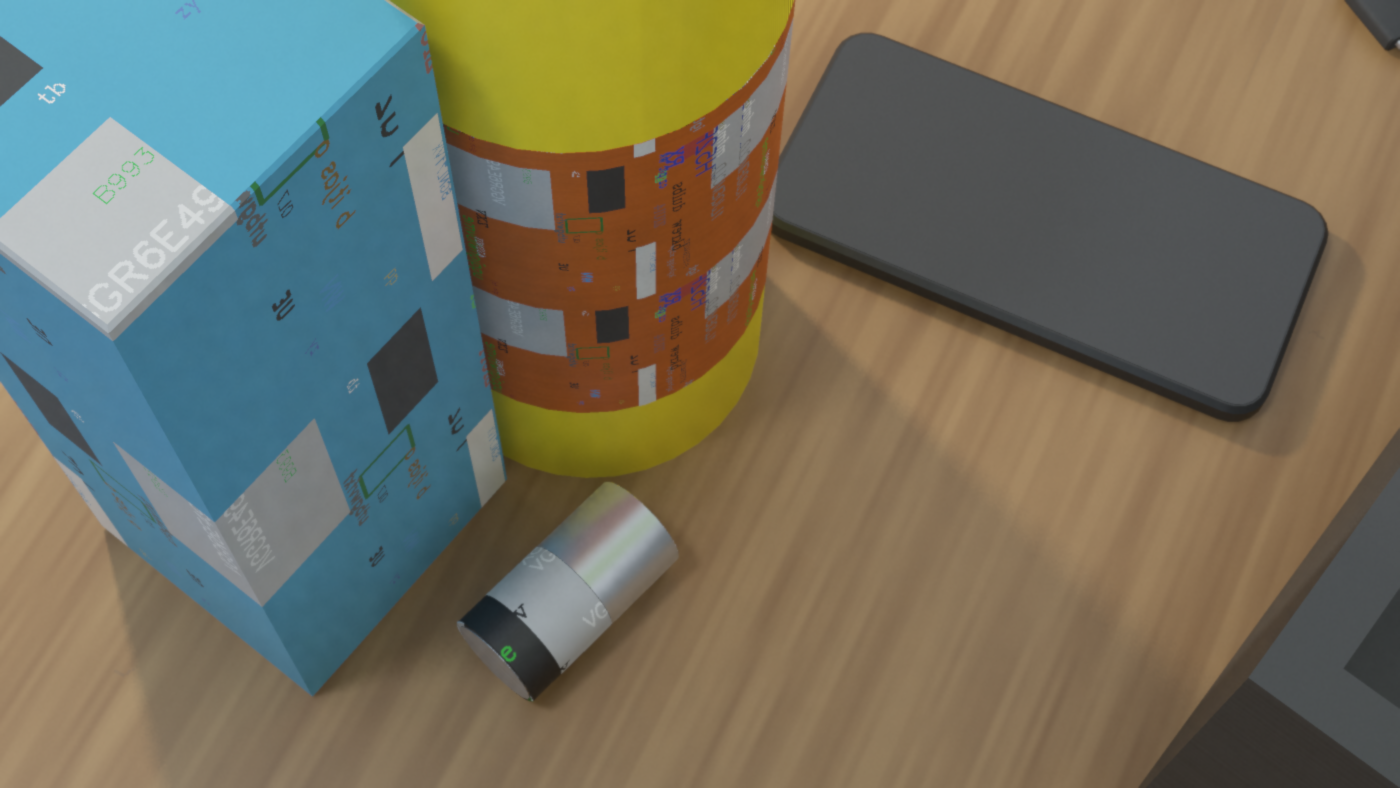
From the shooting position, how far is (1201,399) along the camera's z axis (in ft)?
1.660

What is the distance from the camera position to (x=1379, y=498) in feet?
1.224

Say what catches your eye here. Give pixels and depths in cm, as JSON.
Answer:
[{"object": "battery", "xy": [568, 590], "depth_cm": 46.2}, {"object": "phone", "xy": [1049, 225], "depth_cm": 52.5}]

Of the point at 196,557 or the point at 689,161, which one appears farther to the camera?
the point at 196,557

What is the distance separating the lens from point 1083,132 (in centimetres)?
53.8

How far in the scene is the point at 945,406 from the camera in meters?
0.512

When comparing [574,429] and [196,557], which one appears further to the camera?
[574,429]

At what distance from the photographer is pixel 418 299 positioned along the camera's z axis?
15.24 inches

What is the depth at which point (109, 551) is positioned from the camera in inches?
19.31

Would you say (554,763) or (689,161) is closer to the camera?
(689,161)

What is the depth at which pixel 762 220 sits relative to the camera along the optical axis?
43.5 cm

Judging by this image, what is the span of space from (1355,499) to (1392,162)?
0.131m

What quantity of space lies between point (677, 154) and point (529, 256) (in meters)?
0.044

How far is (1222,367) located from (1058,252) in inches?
2.05

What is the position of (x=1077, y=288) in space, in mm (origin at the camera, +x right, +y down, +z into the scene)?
(99, -28, 518)

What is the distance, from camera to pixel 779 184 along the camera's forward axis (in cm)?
52.9

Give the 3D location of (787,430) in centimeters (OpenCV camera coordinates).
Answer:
(2.3, 0.9, 50.8)

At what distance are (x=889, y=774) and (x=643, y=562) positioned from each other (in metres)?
0.077
